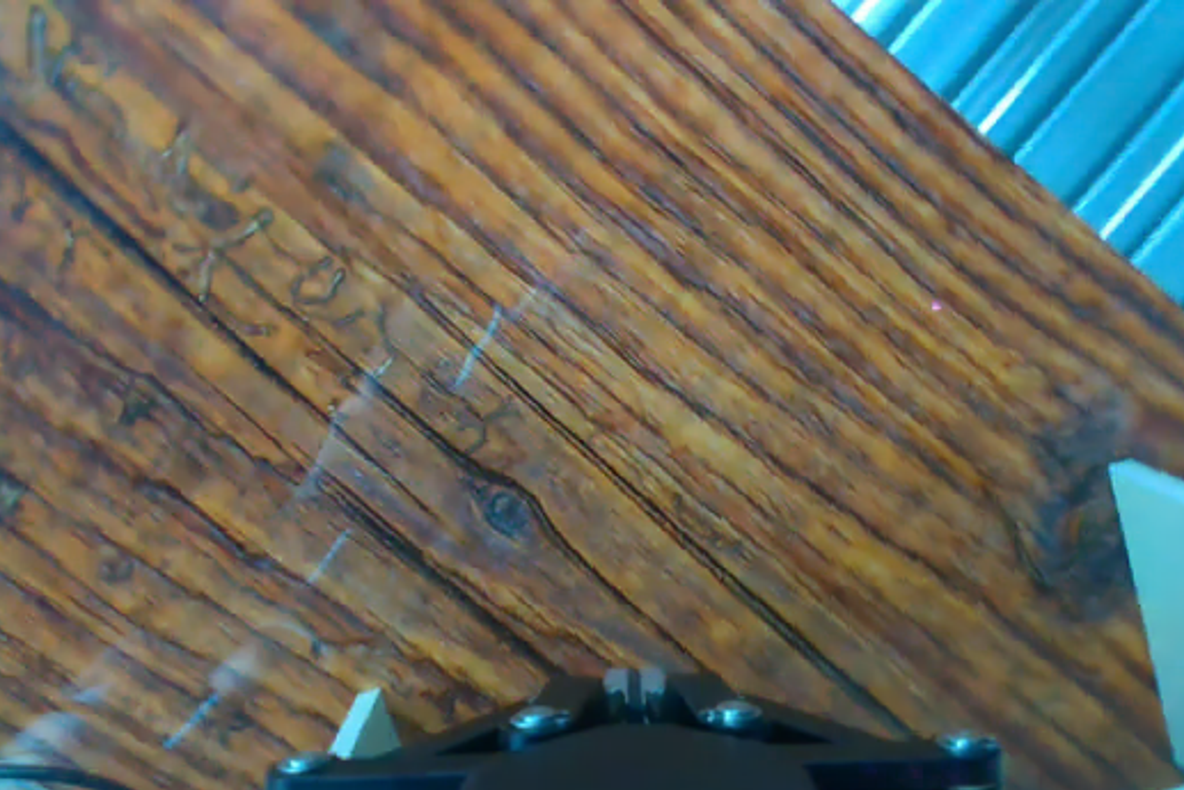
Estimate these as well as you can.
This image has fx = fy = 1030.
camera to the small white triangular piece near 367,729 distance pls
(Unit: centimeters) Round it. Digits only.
47
